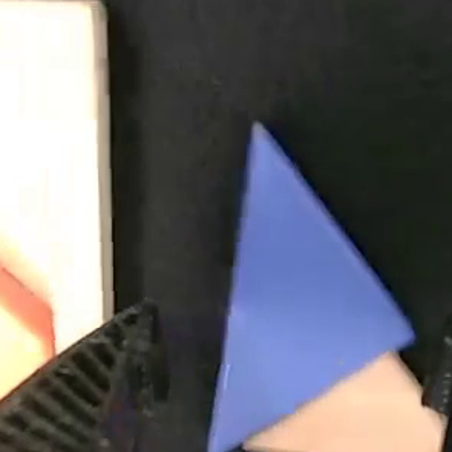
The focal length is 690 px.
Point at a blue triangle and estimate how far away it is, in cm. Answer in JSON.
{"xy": [310, 314], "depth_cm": 12.4}
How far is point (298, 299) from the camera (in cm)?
12.4
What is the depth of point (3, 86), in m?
0.119
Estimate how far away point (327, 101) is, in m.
0.119
